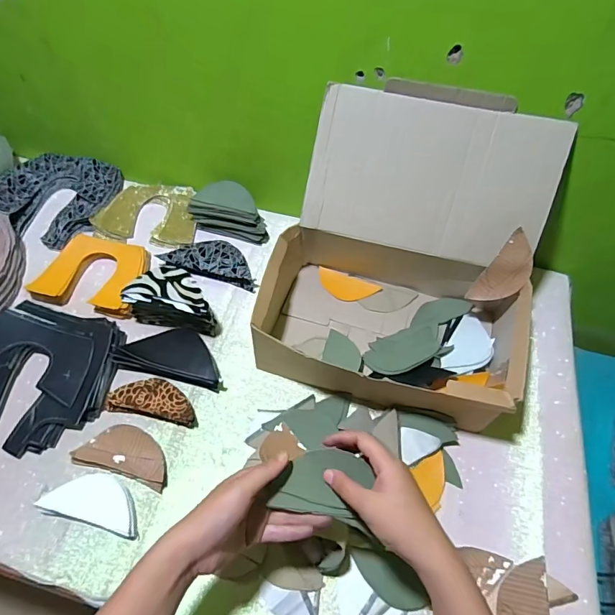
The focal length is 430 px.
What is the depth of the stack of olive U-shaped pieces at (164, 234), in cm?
74.4
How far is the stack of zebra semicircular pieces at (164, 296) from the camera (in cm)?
60.6
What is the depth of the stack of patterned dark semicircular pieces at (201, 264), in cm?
69.0
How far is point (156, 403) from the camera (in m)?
0.55
